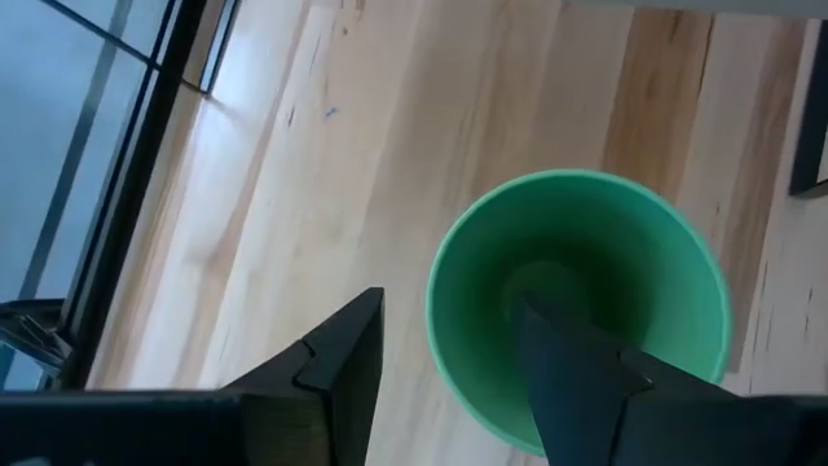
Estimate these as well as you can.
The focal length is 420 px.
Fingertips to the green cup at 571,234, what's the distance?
8.7 centimetres.

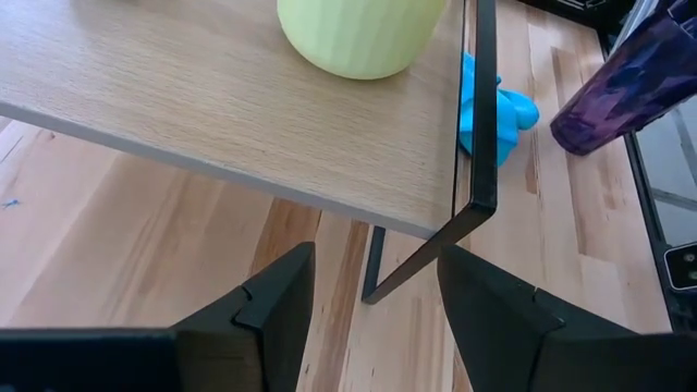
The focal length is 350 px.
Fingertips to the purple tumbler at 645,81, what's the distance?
37.2 centimetres.

